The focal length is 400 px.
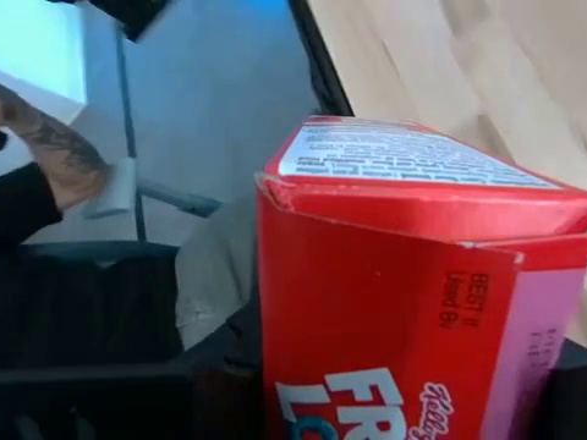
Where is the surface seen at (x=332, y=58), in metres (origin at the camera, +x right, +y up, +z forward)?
(0.039, 0.163, 0.398)

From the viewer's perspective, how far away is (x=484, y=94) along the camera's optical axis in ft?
0.946

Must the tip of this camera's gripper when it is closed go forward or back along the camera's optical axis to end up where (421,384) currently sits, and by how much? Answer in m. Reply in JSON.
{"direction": "back", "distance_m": 0.053}

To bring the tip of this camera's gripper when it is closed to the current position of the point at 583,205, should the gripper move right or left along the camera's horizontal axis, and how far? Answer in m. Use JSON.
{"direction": "right", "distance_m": 0.019}

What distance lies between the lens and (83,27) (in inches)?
130.55

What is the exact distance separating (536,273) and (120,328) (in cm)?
64.3

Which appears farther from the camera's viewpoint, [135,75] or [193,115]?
[135,75]

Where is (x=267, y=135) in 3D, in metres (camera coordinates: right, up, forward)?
(-0.108, 0.362, 1.717)

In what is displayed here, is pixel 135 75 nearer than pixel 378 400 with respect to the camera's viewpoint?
No

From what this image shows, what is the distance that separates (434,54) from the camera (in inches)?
12.77

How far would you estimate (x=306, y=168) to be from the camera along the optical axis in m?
0.062

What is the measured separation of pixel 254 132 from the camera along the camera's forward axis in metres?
1.772

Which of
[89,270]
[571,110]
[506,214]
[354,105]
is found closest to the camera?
[506,214]

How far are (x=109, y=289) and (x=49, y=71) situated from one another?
288.2 cm

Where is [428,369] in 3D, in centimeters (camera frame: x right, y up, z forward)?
(1.9, -2.1, 5.4)

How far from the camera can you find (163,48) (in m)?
2.430

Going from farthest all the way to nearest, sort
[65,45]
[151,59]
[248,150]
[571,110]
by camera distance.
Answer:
1. [65,45]
2. [151,59]
3. [248,150]
4. [571,110]

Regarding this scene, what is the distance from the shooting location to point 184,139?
2.121m

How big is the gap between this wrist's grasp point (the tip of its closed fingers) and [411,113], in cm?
25.9

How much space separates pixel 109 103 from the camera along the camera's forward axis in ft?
9.217

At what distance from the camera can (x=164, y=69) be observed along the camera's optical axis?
7.795 ft

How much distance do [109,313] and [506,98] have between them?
0.591 metres

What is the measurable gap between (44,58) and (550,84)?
3.411 meters

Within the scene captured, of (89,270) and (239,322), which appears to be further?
(89,270)

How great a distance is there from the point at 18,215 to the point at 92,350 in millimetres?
229

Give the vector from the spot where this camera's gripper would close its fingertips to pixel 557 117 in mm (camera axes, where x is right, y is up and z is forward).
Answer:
(158, 88, 145)

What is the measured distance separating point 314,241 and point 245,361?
24mm
